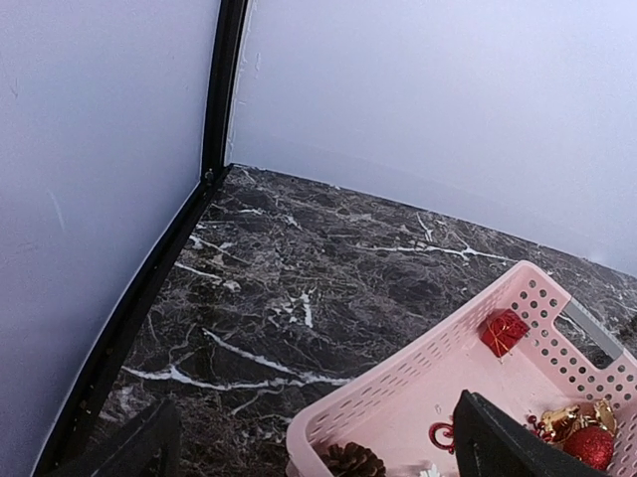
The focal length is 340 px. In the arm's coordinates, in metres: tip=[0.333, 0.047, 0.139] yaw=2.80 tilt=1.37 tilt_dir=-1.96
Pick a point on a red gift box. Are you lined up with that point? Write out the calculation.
Red gift box: at (505, 330)
Going straight down, the gripper lands at: (289, 464)
Offset right in the picture ≈ 0.207 m
Offset up in the picture ≈ 0.136 m
Picture right, in the arm's axes = (cos(yaw), sin(yaw)) = (cos(2.80), sin(2.80)) = (-0.942, 0.335)
Picture up, in the arm's axes = (-sin(yaw), cos(yaw)) = (-0.335, -0.942)
Move = offset right · picture right + offset up · picture up = 0.207 · (-0.942, 0.335) + 0.136 · (-0.335, -0.942) = (-0.241, -0.059) m
New position = tip + move = (0.333, 0.047) + (-0.241, -0.059) = (0.092, -0.012) m
Length of the move = √((-0.241)² + (-0.059)²) = 0.248 m
Lined up (within 0.02 m)? 0.248 ≥ 0.02, so no
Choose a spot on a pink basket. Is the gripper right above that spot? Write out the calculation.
Pink basket: at (385, 409)
Going straight down, the gripper lands at: (289, 464)
Offset right in the picture ≈ 0.083 m
Offset up in the picture ≈ 0.070 m
Picture right, in the arm's axes = (cos(yaw), sin(yaw)) = (cos(2.80), sin(2.80)) = (-0.942, 0.335)
Picture up, in the arm's axes = (-sin(yaw), cos(yaw)) = (-0.335, -0.942)
Move = offset right · picture right + offset up · picture up = 0.083 · (-0.942, 0.335) + 0.070 · (-0.335, -0.942) = (-0.102, -0.038) m
New position = tip + move = (0.333, 0.047) + (-0.102, -0.038) = (0.231, 0.009) m
Length of the move = √((-0.102)² + (-0.038)²) = 0.109 m
Lined up (within 0.02 m)? 0.109 ≥ 0.02, so no
